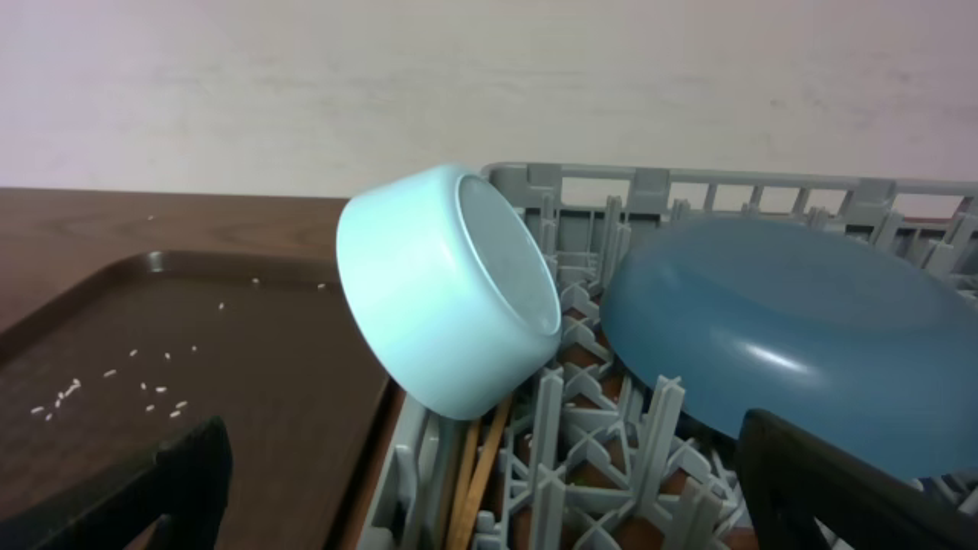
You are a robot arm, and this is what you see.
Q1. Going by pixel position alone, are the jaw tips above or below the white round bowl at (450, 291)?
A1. below

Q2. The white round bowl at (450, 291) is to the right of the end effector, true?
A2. no

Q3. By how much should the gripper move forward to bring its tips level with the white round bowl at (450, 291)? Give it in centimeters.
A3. 9.4 centimeters

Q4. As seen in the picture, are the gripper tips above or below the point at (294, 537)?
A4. above

